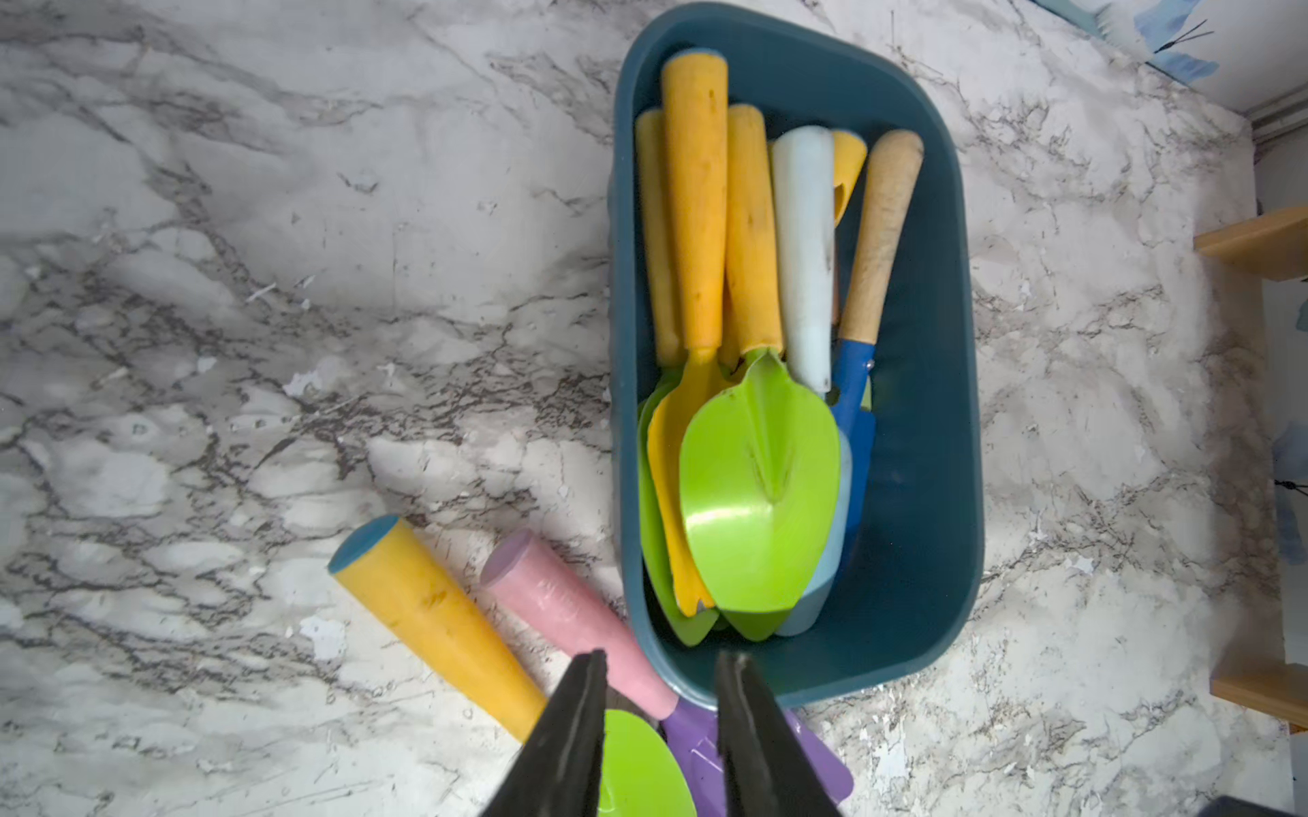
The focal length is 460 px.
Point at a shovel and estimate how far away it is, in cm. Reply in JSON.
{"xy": [760, 449], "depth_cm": 17.9}
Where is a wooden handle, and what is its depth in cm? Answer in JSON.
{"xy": [896, 151], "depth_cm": 20.6}
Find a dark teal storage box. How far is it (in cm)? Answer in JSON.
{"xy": [896, 611], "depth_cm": 21.2}
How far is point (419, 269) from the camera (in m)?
0.190
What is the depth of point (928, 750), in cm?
26.9
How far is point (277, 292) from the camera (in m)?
0.174
